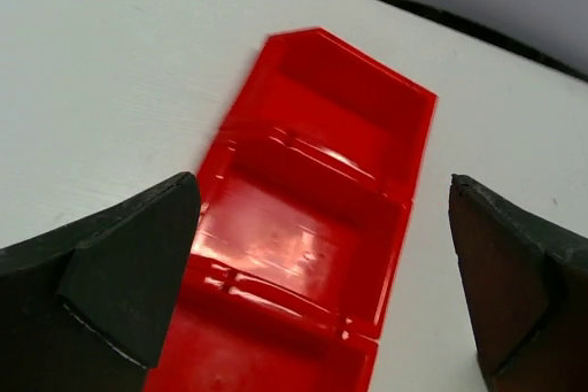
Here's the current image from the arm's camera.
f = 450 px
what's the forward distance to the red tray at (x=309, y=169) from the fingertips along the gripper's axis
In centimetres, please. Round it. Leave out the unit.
14
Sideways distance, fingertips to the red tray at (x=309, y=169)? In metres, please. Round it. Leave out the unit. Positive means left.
+0.02
